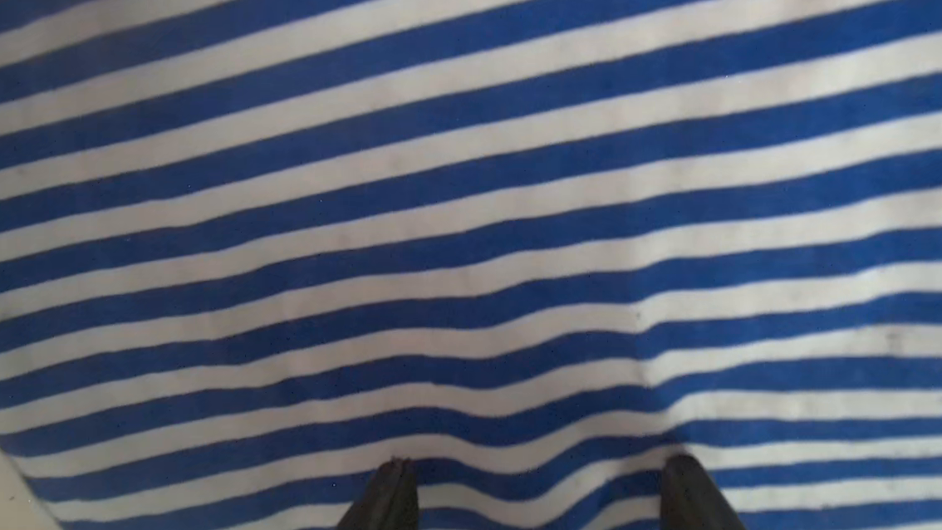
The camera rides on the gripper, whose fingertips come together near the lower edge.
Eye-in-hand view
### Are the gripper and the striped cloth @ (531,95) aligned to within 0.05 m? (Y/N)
N.

